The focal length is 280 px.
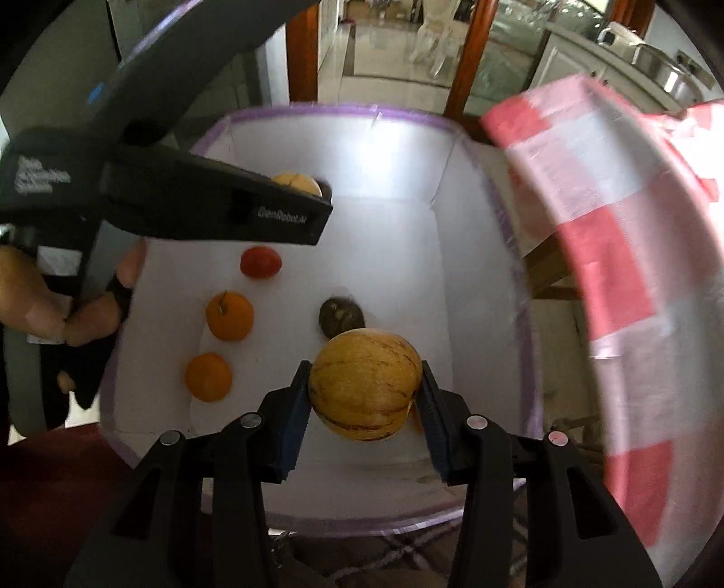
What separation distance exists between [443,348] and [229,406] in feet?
0.67

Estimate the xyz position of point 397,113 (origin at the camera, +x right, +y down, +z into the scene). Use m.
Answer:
(0.034, -0.186, 0.231)

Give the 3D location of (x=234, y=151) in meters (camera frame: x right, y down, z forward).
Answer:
(-0.142, -0.164, 0.251)

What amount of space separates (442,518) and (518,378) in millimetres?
89

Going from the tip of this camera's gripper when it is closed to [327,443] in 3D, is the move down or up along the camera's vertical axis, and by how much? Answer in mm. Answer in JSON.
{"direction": "down", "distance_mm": 84}

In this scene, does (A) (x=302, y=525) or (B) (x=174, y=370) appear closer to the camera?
(A) (x=302, y=525)

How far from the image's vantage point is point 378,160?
0.28 meters

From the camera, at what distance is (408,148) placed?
0.26 m

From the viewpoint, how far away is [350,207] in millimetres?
313

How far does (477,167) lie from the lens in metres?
0.21

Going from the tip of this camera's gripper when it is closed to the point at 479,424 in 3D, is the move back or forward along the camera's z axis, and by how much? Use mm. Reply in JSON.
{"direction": "back", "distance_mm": 56}

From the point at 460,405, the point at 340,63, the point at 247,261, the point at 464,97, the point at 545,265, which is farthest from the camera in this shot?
the point at 340,63

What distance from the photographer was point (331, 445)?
211 mm

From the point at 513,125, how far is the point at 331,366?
6.58 inches

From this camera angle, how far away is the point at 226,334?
8.44 inches

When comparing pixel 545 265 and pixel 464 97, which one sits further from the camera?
pixel 464 97

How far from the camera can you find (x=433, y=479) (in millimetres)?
156

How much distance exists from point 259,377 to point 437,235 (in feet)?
0.79

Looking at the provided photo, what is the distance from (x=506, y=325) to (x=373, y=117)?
229 millimetres

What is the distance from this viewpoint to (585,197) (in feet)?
0.32

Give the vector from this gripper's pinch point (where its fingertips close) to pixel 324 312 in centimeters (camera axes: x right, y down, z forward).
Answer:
(-3.5, -2.6, 10.9)

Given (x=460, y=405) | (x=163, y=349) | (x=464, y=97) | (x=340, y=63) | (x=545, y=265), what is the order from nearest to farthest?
(x=460, y=405) → (x=163, y=349) → (x=545, y=265) → (x=464, y=97) → (x=340, y=63)

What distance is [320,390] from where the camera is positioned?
96mm

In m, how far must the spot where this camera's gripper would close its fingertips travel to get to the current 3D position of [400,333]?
0.13

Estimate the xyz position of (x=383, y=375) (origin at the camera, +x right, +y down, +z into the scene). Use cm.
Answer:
(0.7, 2.6, 9.3)

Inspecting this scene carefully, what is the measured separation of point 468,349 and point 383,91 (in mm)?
1787
